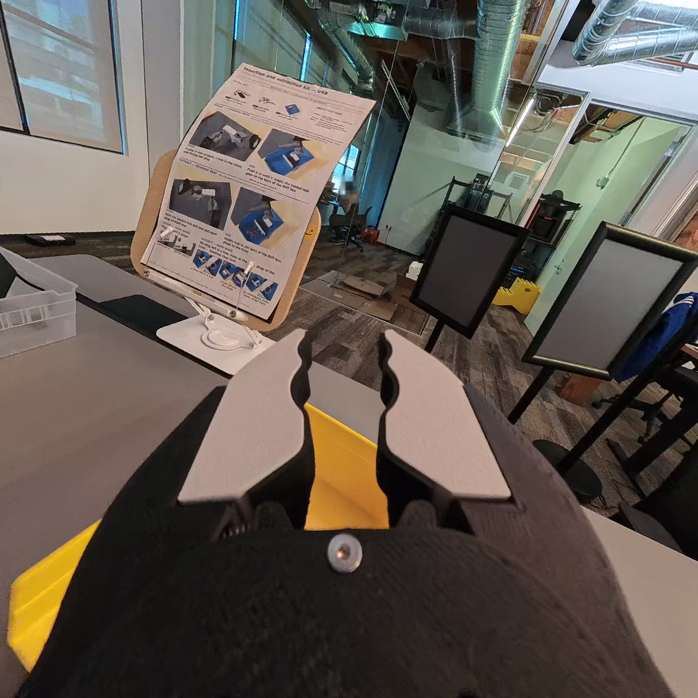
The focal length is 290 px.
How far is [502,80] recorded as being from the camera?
396.3 centimetres

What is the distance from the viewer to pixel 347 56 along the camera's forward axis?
436.3 centimetres

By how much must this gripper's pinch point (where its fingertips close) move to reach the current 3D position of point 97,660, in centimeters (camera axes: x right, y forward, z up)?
(-3.2, -10.6, -4.8)

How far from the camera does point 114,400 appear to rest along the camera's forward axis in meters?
0.448

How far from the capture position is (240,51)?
3.484 metres

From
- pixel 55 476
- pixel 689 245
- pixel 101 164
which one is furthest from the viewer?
pixel 101 164

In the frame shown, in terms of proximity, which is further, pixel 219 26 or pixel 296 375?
pixel 219 26

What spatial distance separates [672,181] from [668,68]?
91.4cm

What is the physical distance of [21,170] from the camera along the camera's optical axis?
2193 millimetres

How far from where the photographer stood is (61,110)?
2.308 m

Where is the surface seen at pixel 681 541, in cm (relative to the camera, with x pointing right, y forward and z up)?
(77.8, 68.4, -44.9)

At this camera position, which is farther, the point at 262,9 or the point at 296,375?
the point at 262,9

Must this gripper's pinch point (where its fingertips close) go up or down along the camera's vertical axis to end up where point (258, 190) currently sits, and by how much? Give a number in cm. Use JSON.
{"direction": "up", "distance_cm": 25.8}

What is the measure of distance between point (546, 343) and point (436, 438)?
727 millimetres

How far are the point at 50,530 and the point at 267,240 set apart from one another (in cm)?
44.4

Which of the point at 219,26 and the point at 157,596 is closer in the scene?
the point at 157,596

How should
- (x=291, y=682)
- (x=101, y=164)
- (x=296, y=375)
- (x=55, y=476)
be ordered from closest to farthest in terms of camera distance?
(x=291, y=682) < (x=296, y=375) < (x=55, y=476) < (x=101, y=164)

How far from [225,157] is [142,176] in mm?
3418

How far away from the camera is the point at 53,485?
33.0 cm

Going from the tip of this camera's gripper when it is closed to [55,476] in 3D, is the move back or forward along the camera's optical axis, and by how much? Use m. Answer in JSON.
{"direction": "forward", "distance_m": 0.193}

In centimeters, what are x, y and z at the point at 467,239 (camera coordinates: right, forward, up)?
(32.7, 81.0, 30.3)

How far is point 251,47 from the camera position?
141.77 inches

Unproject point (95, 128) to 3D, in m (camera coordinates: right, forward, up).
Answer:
(-2.192, 2.535, 1.912)

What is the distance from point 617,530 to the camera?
54.9 centimetres

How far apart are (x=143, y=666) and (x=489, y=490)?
0.211ft

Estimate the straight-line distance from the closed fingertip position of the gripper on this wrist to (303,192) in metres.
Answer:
0.415

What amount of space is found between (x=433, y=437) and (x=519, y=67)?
18.979 feet
